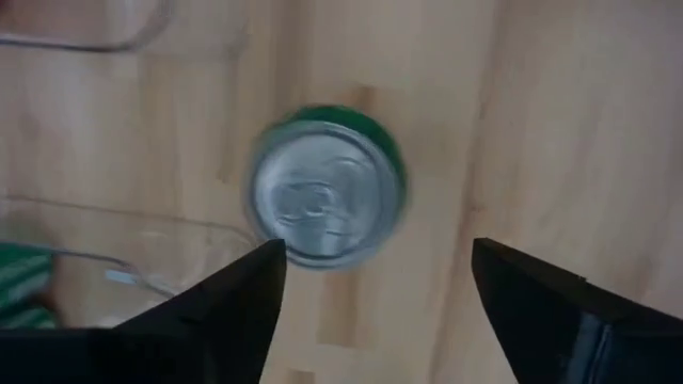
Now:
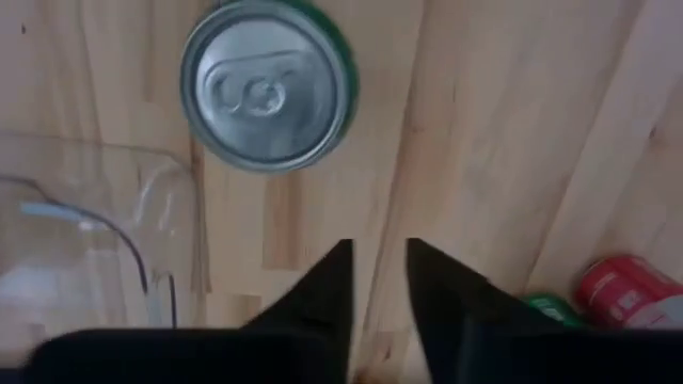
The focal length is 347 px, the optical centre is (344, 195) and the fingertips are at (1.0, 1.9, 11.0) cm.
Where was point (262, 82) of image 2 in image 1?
[317, 190]
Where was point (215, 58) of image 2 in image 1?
[274, 171]
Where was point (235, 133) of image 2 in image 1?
[291, 236]
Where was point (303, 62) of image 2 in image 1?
[355, 171]
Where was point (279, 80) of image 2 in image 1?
[332, 187]
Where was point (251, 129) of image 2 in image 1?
[306, 232]
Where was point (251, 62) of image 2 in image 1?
[308, 173]
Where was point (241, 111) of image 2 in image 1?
[297, 216]
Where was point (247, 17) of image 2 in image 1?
[306, 134]
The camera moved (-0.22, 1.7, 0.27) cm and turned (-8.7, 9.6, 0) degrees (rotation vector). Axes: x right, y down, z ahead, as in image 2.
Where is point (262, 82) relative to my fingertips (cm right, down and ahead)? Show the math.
Match in image 1: (317, 190)
Lens distortion: small
Without the rotation = (317, 190) rotated by (8.7, -9.6, 0) degrees = (256, 136)
Parallax in y = 136 − 82 = 54 px
Pixels from centre = 136 − 195 = -59 px
Depth = (focal length × move down − pixels from centre × move ahead) ÷ parallax = (347 × 1.7 − (-59) × 0.27) ÷ 54 = (589.9 − (-15.93)) ÷ 54 = 605.83 ÷ 54 = 11.2 cm
Right of the camera = (x − centre x) × depth ÷ focal length = (262 − 344) × 11.2 ÷ 347 = -2.6 cm
Down from the camera = (y − centre y) × depth ÷ focal length = (82 − 195) × 11.2 ÷ 347 = -3.6 cm
Offset = (right, down, depth) − fingertips = (-2.6, -3.6, 11.2) − (1.0, 1.9, 11.0) = (-3.6, -5.5, 0.2) cm
Between the fingers? no
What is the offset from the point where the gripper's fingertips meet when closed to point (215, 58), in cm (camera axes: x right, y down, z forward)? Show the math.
Match in image 1: (274, 171)
Lens distortion: small
Without the rotation = (274, 171) rotated by (8.7, -9.6, 0) degrees = (208, 114)
Parallax in y = 114 − 58 = 56 px
Pixels from centre = 114 − 195 = -81 px
Depth = (focal length × move down − pixels from centre × move ahead) ÷ parallax = (347 × 1.7 − (-81) × 0.27) ÷ 56 = (589.9 − (-21.87)) ÷ 56 = 611.77 ÷ 56 = 10.9 cm
Right of the camera = (x − centre x) × depth ÷ focal length = (215 − 344) × 10.9 ÷ 347 = -4.1 cm
Down from the camera = (y − centre y) × depth ÷ focal length = (58 − 195) × 10.9 ÷ 347 = -4.3 cm
Offset = (right, down, depth) − fingertips = (-4.1, -4.3, 10.9) − (1.0, 1.9, 11.0) = (-5.1, -6.2, -0.1) cm
Between the fingers? no
